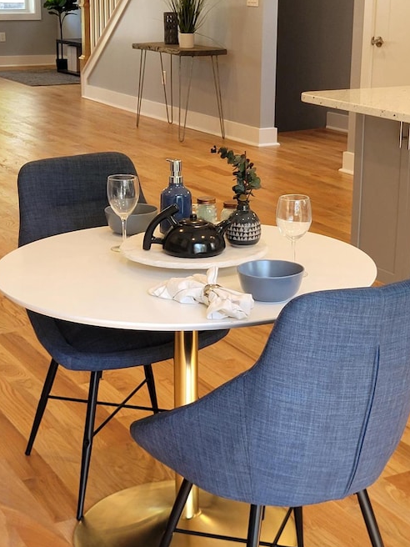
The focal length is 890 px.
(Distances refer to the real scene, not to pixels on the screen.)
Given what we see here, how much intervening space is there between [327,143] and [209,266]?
632 cm

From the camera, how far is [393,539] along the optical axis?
2204mm

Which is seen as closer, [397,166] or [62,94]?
[397,166]

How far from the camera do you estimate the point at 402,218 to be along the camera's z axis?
3.71m

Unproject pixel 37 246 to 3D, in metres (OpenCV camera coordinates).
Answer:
(-0.42, -0.07, 2.21)

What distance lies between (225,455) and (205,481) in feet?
0.29

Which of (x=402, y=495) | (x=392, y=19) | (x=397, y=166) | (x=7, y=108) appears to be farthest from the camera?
(x=7, y=108)

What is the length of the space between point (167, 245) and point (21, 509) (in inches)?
34.3

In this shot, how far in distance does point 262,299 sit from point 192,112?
6.97 metres

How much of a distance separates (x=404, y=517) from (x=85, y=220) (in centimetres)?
122

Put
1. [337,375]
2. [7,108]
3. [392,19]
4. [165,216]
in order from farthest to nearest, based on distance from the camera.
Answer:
[7,108]
[392,19]
[165,216]
[337,375]

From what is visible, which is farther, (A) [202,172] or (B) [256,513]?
(A) [202,172]

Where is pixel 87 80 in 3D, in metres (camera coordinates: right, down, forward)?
(-1.40, -2.29, 10.54)

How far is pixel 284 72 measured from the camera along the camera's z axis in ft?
29.5

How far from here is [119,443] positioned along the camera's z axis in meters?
2.69

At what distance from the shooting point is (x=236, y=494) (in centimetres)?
160

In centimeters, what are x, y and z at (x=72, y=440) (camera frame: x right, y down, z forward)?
(-41, 51, 271)

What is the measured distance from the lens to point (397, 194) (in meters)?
3.72

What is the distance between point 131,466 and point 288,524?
542mm

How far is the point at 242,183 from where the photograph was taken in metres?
2.06

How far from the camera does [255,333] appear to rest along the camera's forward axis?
3.65 m

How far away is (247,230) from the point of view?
6.73 ft

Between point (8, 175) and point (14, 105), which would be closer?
point (8, 175)
